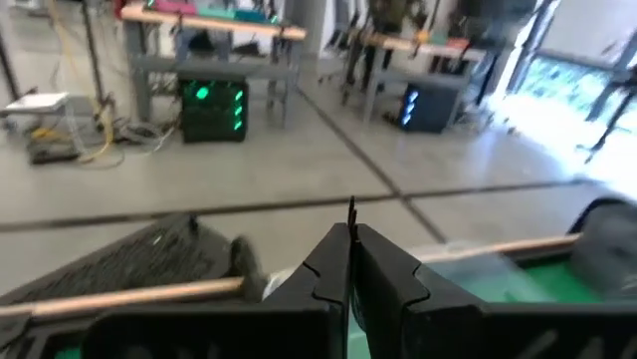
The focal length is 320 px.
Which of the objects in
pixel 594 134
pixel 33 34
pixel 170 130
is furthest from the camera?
pixel 594 134

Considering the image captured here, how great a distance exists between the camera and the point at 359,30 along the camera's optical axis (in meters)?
3.248

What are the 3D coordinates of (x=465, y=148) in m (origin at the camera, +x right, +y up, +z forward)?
(1.413, 0.340, 3.166)

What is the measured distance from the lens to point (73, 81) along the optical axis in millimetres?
2910

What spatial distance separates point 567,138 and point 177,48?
427.5cm

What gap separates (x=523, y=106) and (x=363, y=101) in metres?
2.480

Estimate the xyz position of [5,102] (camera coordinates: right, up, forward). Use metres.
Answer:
(-2.393, 0.607, 2.420)

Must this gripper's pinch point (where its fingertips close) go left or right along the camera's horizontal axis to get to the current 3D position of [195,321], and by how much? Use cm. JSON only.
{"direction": "left", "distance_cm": 2.4}

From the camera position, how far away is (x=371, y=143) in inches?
116.20

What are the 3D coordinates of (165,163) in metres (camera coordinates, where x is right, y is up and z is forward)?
(-1.039, 0.130, 2.139)

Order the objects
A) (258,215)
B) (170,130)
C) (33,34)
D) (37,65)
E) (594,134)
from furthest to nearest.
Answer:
(594,134) > (33,34) > (37,65) > (170,130) > (258,215)

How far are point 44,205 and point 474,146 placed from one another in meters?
3.421

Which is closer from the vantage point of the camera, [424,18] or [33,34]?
[424,18]

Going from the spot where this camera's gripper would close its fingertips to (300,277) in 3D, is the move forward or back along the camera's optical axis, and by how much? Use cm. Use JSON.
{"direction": "back", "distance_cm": 4.1}

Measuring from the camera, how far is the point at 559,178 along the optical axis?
287.9 centimetres

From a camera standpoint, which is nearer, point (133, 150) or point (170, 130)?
point (133, 150)

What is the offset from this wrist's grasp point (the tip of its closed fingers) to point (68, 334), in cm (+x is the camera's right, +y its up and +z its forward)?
(-18.9, -8.8, 11.5)

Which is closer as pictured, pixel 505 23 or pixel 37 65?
pixel 37 65

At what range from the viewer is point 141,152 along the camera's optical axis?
2230 mm

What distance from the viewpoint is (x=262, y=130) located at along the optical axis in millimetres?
2841

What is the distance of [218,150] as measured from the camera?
2.409m

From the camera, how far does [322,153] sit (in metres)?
2.604

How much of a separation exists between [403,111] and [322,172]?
138.0cm

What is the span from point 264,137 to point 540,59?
383.7 centimetres

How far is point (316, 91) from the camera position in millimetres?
4157

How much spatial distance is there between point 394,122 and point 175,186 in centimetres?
239.5

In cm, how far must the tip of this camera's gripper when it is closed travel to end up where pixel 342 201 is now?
192.4
